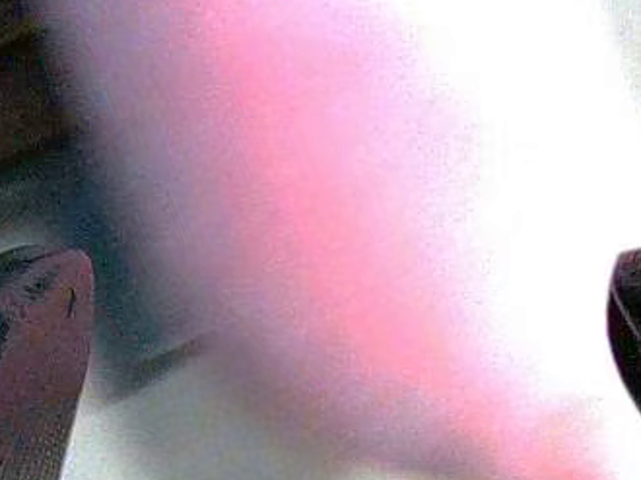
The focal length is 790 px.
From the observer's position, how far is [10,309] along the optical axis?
76 millimetres

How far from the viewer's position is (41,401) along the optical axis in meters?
0.09

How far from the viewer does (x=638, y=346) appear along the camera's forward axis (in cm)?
10.1

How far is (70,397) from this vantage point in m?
0.10

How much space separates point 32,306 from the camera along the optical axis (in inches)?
3.13

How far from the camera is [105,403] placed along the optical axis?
0.59 metres
